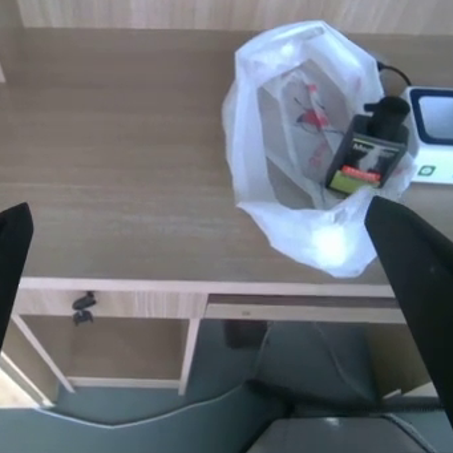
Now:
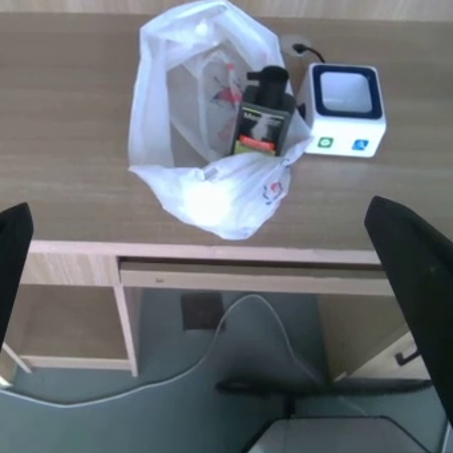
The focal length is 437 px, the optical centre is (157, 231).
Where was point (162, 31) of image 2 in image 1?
[253, 53]
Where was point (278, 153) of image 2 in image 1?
[382, 184]
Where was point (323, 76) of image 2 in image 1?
[421, 100]
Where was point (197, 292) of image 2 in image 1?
hidden
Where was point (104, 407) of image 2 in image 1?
[151, 427]
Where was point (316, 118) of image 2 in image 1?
[421, 147]
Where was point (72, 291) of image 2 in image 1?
hidden
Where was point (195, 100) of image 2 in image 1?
[280, 124]
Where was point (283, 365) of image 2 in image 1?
[331, 382]
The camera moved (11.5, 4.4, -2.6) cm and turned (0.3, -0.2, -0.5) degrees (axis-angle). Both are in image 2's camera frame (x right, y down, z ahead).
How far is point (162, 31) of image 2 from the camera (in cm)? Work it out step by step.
In image 1: (253, 53)
Lens distortion: small
With the camera's turn undone = (253, 53) rotated by (-0.3, 0.2, 0.5) degrees = (256, 56)
Shift in x = 256 - 162 = 94 px
Pixels from centre = 256 - 157 = 99 px
Depth = (focal length * move right - pixels from centre * move ahead) / shift = (437 * 11.5 - 99 * (-2.6)) / 94 = (5025.5 - (-257.4)) / 94 = 5282.9 / 94 = 56.2 cm
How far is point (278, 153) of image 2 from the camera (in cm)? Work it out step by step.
In image 1: (382, 184)
Lens distortion: small
With the camera's turn undone = (382, 184) rotated by (-0.3, 0.2, 0.5) degrees = (384, 188)
Shift in x = 384 - 278 = 106 px
Pixels from centre = 384 - 157 = 227 px
Depth = (focal length * move right - pixels from centre * move ahead) / shift = (437 * 11.5 - 227 * (-2.6)) / 106 = (5025.5 - (-590.2)) / 106 = 5615.7 / 106 = 53.0 cm
